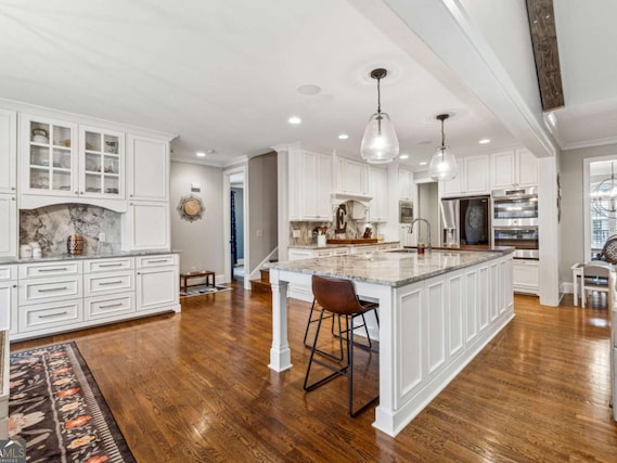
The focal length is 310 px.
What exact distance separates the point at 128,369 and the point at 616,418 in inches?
134

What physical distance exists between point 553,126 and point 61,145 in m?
6.40

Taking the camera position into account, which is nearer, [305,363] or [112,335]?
[305,363]

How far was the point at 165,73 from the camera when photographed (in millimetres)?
2781

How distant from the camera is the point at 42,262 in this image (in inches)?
133

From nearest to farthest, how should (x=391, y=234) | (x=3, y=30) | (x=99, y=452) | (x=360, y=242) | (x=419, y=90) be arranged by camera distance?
(x=99, y=452) → (x=3, y=30) → (x=419, y=90) → (x=360, y=242) → (x=391, y=234)

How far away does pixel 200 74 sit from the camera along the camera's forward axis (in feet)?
9.23

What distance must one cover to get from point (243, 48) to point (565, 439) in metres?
3.28

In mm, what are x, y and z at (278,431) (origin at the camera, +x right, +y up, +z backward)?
(-180, -1176, -1845)

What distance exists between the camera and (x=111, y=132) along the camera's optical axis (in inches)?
161

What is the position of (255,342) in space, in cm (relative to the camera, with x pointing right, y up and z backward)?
(-56, -115, -326)

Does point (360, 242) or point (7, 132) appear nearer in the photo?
point (7, 132)

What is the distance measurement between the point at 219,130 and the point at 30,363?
132 inches

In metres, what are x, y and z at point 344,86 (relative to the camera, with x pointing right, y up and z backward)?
(0.35, 1.42, -3.07)

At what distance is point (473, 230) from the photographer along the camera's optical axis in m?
5.91

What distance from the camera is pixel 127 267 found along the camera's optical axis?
400cm

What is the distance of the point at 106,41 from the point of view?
2.30m

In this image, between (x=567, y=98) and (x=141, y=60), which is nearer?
(x=141, y=60)

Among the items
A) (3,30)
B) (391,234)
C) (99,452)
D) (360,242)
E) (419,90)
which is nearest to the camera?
(99,452)

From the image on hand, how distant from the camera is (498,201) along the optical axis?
567 centimetres

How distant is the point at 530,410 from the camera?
2.05m

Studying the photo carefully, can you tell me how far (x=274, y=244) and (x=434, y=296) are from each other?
4.65 meters

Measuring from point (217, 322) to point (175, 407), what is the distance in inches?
73.2
